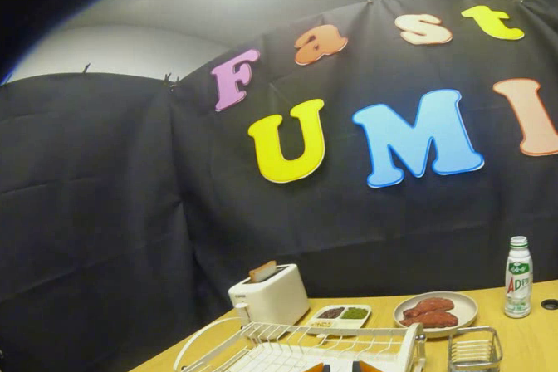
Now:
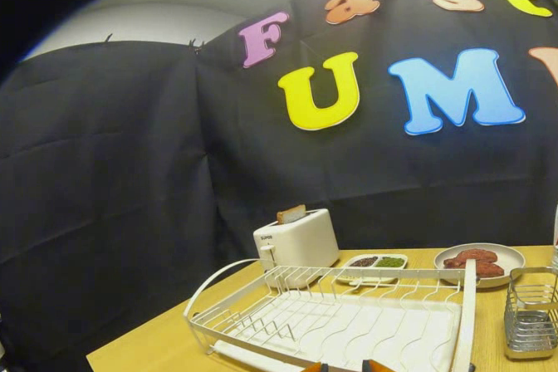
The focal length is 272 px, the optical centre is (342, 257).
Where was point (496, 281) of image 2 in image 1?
[447, 332]
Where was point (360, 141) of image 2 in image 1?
[327, 193]
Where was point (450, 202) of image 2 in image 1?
[411, 251]
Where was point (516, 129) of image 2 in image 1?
[475, 176]
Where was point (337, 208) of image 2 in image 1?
[306, 260]
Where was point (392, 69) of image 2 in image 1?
[356, 117]
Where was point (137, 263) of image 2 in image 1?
[122, 308]
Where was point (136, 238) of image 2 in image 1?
[120, 284]
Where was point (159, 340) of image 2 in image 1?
out of view
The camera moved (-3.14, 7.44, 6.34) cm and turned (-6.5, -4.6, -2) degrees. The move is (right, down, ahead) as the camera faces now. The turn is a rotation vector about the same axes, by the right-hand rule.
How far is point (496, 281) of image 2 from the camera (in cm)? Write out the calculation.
Match in image 1: (447, 332)
Lens distortion: too large to triangulate
Depth ≈ 45.6 cm
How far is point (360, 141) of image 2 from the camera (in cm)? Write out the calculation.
Match in image 1: (327, 193)
Lens distortion: too large to triangulate
Depth ≈ 74.0 cm
